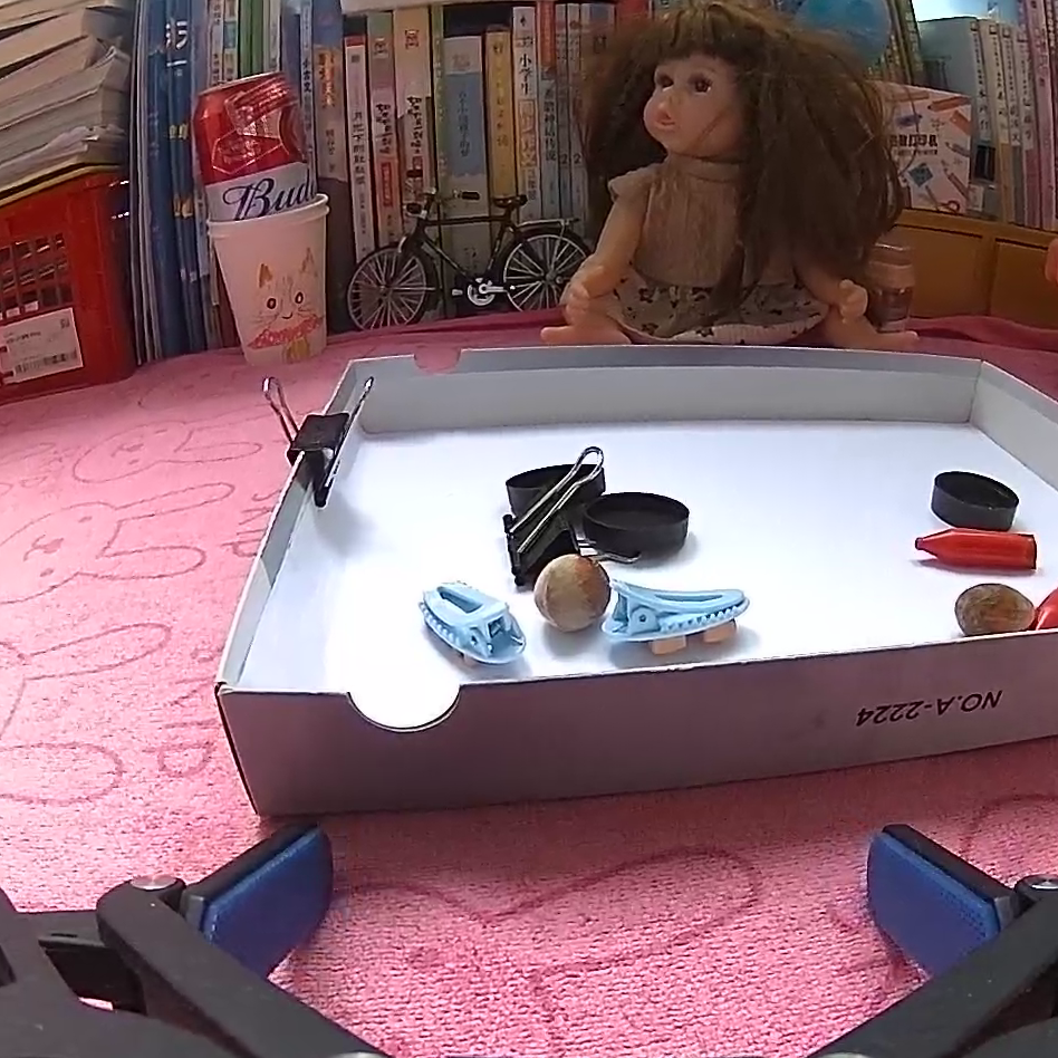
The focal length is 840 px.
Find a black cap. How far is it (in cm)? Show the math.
Location: (634, 526)
Opposite edges: (580, 527), (688, 527)
Span in the image = 688 - 580 = 108 px
Real span ≈ 3.3 cm
Depth = focal length * real span / span in the image = 840 * 3.3 / 108 = 25.7 cm
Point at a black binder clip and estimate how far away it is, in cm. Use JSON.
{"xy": [549, 515], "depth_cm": 24.3}
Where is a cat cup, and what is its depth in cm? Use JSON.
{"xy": [271, 279], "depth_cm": 43.1}
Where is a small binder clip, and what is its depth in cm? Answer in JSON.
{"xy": [318, 446], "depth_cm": 24.2}
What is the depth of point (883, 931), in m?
0.14
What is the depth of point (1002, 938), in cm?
7.8
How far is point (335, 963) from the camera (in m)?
0.14
